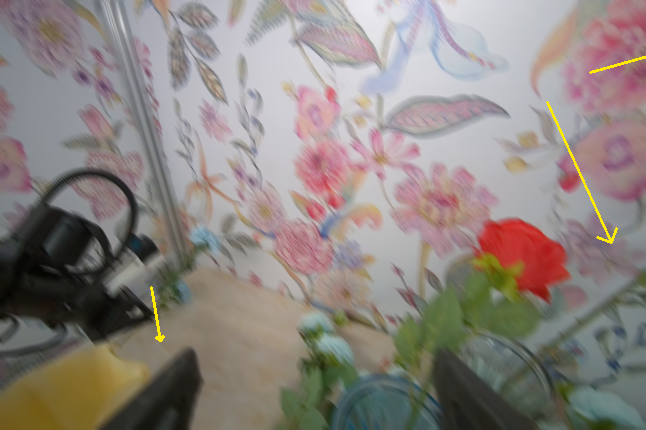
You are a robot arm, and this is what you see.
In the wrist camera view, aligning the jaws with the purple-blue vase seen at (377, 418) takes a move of 5.6 cm to the right and 16.6 cm down.
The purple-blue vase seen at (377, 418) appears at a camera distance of 23.3 cm.
